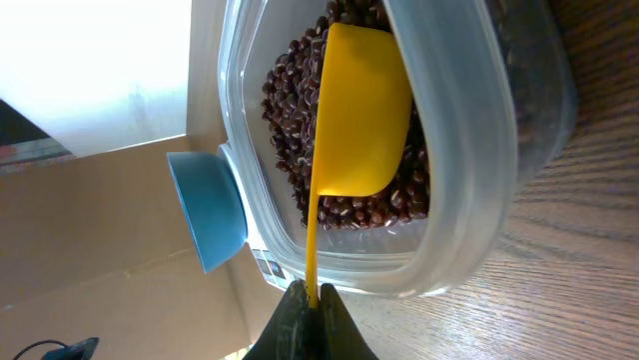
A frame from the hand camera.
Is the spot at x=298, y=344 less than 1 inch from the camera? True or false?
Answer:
False.
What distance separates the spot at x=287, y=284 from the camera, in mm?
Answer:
406 millimeters.
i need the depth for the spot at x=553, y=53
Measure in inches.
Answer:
3.7 inches.
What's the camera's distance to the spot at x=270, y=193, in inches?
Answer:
7.5 inches.
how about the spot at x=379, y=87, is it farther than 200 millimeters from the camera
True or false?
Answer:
False.
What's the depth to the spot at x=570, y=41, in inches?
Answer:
3.8 inches.
